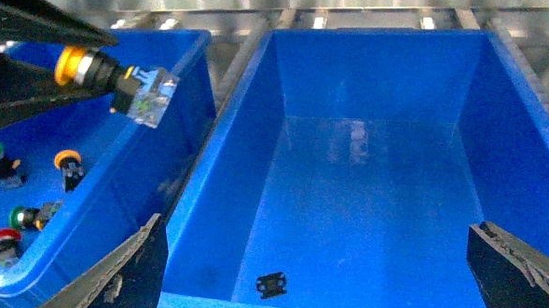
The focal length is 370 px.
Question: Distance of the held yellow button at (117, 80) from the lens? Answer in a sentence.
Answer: The scene depth at the held yellow button at (117, 80) is 23.7 cm.

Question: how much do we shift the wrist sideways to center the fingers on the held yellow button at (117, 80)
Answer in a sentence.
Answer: Lining my fingers up with the held yellow button at (117, 80) takes a sideways move of 11.6 cm left.

